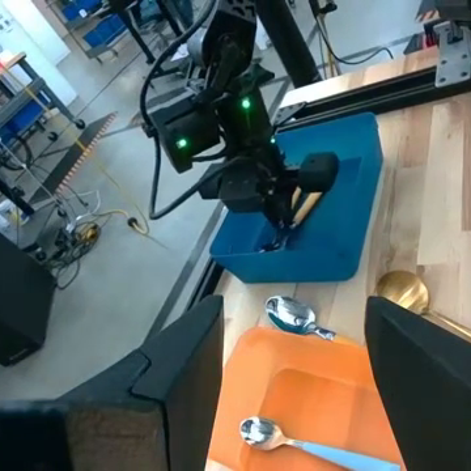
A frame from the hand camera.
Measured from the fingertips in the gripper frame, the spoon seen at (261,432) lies 0.008 m left, 0.251 m down and 0.215 m forward.
